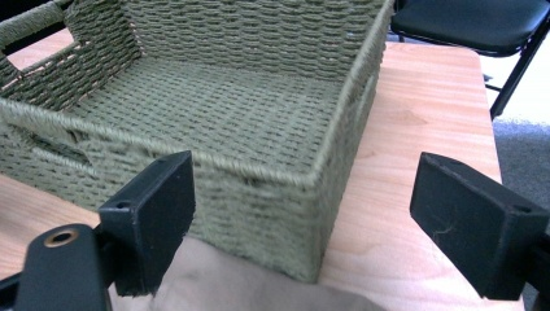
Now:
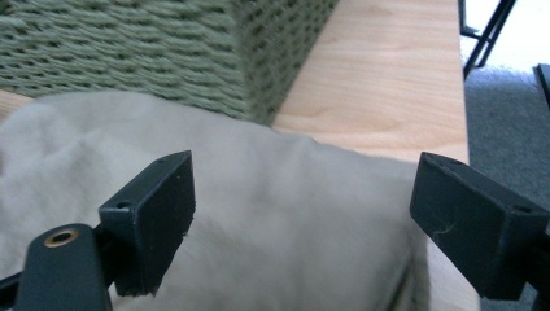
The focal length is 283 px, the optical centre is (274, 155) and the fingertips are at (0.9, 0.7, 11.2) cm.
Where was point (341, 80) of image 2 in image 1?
[385, 208]
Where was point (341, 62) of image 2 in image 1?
[382, 184]
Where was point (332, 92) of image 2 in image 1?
[377, 223]
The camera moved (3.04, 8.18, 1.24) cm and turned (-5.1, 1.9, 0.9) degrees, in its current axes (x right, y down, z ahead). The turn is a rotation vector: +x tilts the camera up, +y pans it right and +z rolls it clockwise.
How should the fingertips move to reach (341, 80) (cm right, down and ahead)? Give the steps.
Match in image 1: (385, 208)
Lens distortion: small
With the camera's turn undone = (385, 208) rotated by (5.1, -1.9, -0.9) degrees = (374, 180)
Parallax in y = 180 - 80 = 100 px
Pixels from centre = 180 - 155 = 25 px
Depth = (focal length * move down - pixels from centre * move ahead) / parallax = (283 * 8.18 - 25 * 1.24) / 100 = (2314.94 - 31) / 100 = 2283.94 / 100 = 22.8 cm
Right of the camera = (x - centre x) * depth / focal length = (341 - 274) * 22.8 / 283 = 5.4 cm
Down from the camera = (y - centre y) * depth / focal length = (80 - 155) * 22.8 / 283 = -6.0 cm
Offset = (right, down, depth) - fingertips = (5.4, -6.0, 22.8) - (0.9, 0.7, 11.2) = (4.5, -6.7, 11.6) cm
Is that point where the fingertips would close? no
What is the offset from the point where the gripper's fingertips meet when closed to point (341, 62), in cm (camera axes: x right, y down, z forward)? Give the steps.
Match in image 1: (382, 184)
Lens distortion: small
With the camera's turn undone = (382, 184) rotated by (5.1, -1.9, -0.9) degrees = (371, 157)
Parallax in y = 157 - 62 = 95 px
Pixels from centre = 157 - 155 = 2 px
Depth = (focal length * move down - pixels from centre * move ahead) / parallax = (283 * 8.18 - 2 * 1.24) / 95 = (2314.94 - 2.48) / 95 = 2312.46 / 95 = 24.3 cm
Right of the camera = (x - centre x) * depth / focal length = (341 - 274) * 24.3 / 283 = 5.8 cm
Down from the camera = (y - centre y) * depth / focal length = (62 - 155) * 24.3 / 283 = -8.0 cm
Offset = (right, down, depth) - fingertips = (5.8, -8.0, 24.3) - (0.9, 0.7, 11.2) = (4.9, -8.7, 13.1) cm
Is that point where the fingertips would close? no
